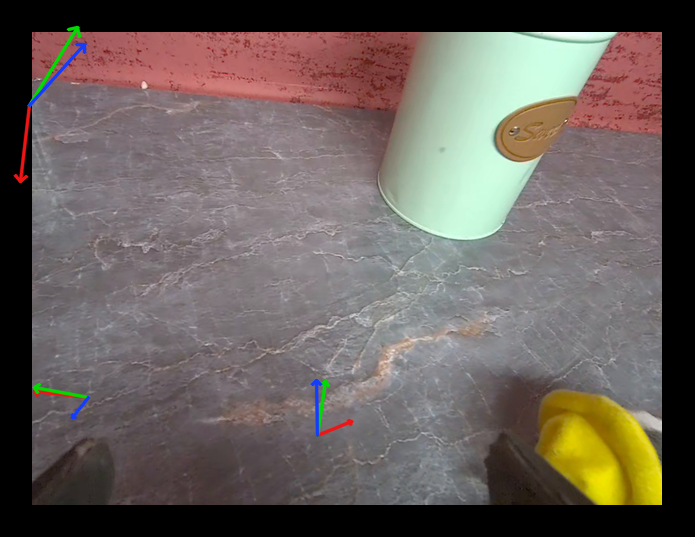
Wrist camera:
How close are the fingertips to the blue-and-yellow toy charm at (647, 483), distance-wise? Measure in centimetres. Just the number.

13.8

